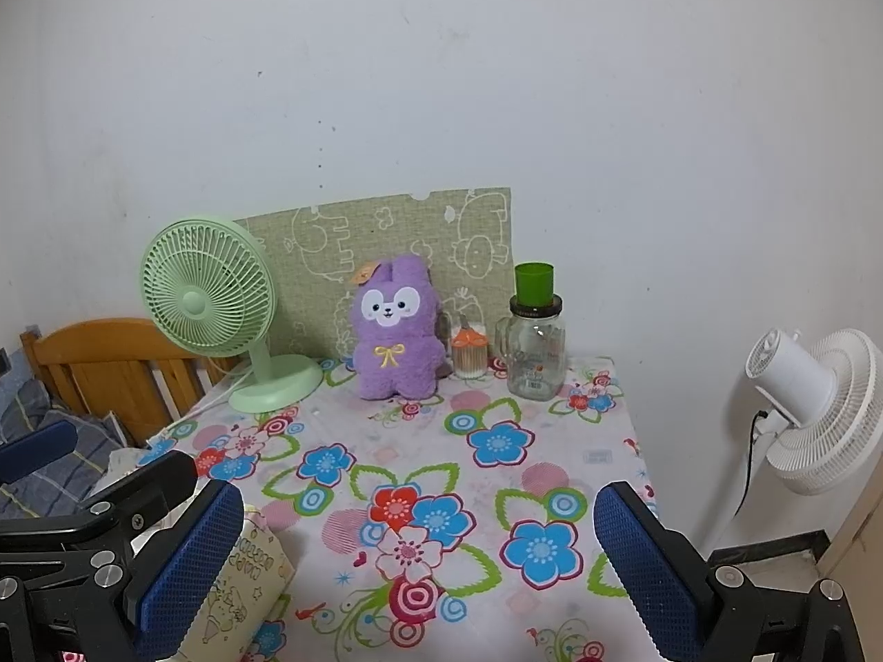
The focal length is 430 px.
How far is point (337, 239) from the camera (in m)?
0.693
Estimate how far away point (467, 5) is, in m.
0.466
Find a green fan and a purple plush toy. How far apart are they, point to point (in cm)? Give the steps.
Green fan: at (207, 291), depth ~ 51.8 cm
Purple plush toy: at (399, 353), depth ~ 61.9 cm
Difference across the image ~ 26.9 cm
Depth difference = 61.9 - 51.8 = 10.1 cm
Straight-line distance = sqrt(difference across the image**2 + depth difference**2) = sqrt(26.9**2 + 10.1**2) = 28.7 cm
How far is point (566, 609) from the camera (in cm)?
30.6
